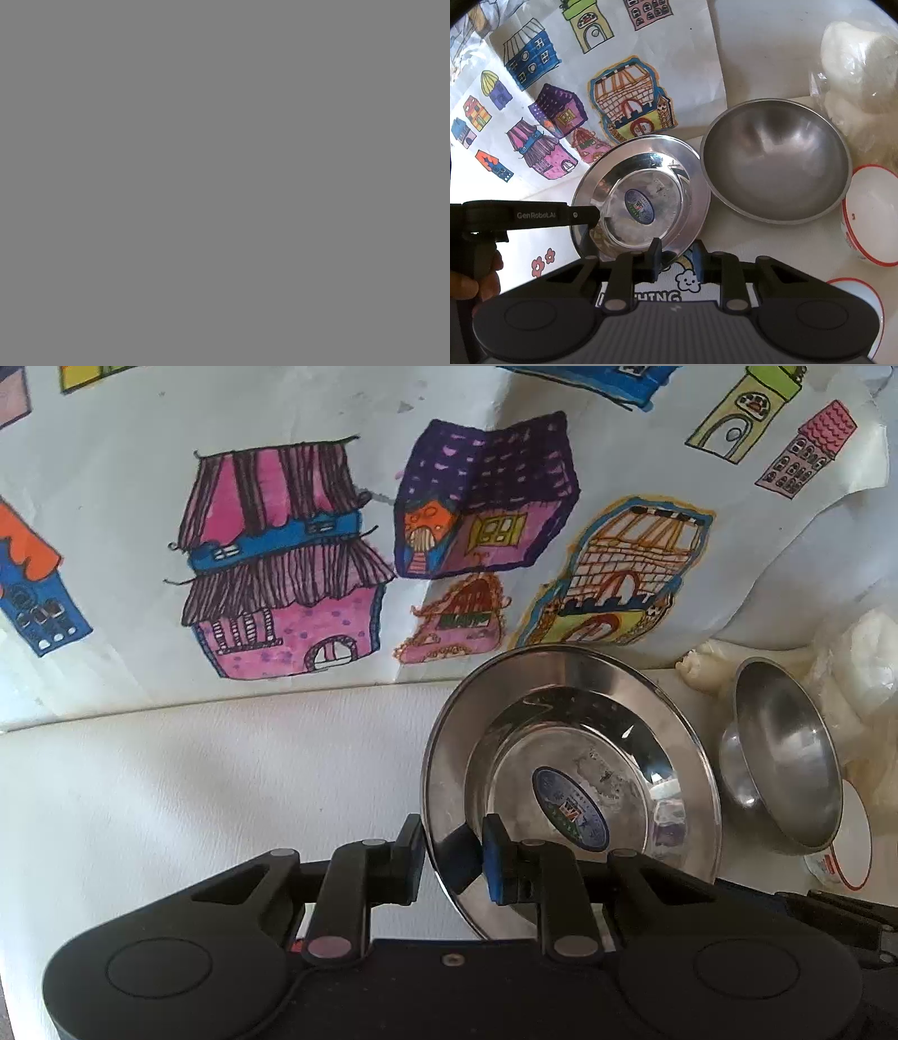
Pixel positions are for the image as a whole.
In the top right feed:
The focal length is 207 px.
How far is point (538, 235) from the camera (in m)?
0.249
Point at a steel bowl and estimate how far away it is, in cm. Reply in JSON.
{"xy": [775, 162], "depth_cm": 16.4}
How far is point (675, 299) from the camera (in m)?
0.161
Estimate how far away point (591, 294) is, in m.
0.065
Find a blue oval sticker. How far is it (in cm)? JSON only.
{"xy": [639, 209], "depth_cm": 21.0}
